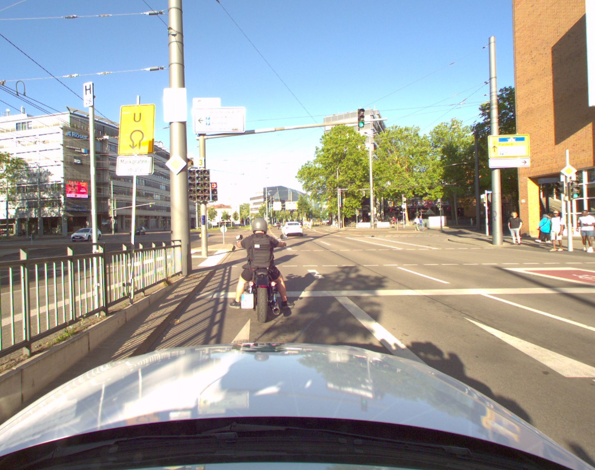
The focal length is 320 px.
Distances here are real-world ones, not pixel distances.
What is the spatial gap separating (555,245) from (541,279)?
9104 mm

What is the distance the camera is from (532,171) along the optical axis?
22694 mm

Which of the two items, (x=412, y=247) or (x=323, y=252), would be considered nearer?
(x=323, y=252)

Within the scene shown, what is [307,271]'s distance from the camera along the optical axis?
9897mm

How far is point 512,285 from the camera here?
8166 millimetres

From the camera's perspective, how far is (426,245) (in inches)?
798

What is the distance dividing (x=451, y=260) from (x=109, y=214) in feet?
235

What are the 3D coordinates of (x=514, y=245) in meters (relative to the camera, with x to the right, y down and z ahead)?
(11.34, 0.49, 19.06)

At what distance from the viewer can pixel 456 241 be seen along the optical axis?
23.1 metres

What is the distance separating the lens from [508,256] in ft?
47.3

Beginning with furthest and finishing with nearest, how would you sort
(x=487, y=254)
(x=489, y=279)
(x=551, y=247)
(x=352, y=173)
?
1. (x=352, y=173)
2. (x=551, y=247)
3. (x=487, y=254)
4. (x=489, y=279)

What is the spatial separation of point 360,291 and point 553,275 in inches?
228

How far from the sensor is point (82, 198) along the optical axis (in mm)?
60934

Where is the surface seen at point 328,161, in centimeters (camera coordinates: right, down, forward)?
(540, -1371, 6158)

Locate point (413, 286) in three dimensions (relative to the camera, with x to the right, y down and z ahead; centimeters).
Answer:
(257, 115, 791)

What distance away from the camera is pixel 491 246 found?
19.4 metres

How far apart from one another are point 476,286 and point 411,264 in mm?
3856

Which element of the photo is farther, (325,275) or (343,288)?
(325,275)

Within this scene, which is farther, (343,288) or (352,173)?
(352,173)

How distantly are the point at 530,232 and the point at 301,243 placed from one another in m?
14.7

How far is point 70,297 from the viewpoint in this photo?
10.5 ft

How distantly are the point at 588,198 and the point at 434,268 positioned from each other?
14601 millimetres

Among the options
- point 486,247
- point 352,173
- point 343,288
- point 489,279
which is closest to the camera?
point 343,288
